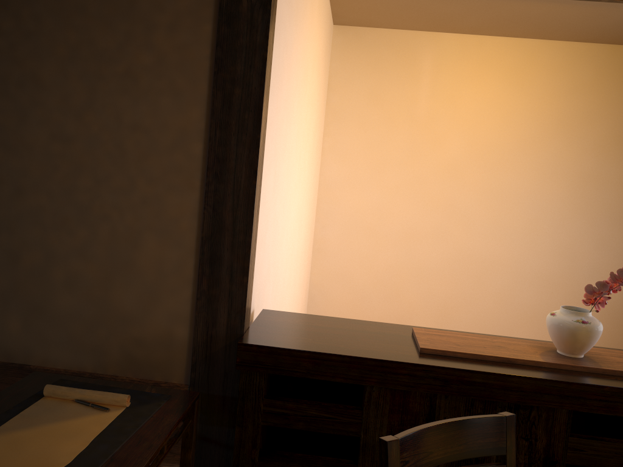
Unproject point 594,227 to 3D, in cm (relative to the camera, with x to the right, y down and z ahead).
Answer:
(274, 9, 522)

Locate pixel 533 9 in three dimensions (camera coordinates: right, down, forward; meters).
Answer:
(1.79, -1.68, 4.35)

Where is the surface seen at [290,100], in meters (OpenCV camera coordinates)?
(-0.11, -0.61, 2.79)

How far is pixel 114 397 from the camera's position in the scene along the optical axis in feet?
5.52

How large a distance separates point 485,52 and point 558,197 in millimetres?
1569

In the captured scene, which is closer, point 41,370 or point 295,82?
point 41,370

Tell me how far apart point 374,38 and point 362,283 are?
2.42 m

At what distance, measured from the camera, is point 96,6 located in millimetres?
1909

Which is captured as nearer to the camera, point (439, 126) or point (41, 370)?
point (41, 370)

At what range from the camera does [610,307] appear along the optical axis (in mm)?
5260

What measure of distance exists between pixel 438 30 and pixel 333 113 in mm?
1269

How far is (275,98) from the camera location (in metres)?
2.33

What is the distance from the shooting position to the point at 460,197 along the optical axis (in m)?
5.31

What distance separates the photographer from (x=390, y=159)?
5341mm

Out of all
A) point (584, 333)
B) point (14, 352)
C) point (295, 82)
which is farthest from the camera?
point (295, 82)

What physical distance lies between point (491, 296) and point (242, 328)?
157 inches

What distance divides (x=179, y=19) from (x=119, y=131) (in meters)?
0.45

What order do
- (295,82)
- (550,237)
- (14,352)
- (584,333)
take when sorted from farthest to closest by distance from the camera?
1. (550,237)
2. (295,82)
3. (14,352)
4. (584,333)

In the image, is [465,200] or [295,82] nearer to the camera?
[295,82]

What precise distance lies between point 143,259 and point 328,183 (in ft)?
11.7

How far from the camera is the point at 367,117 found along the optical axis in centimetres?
533

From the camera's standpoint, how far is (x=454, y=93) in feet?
17.2

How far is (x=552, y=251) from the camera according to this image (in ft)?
17.3
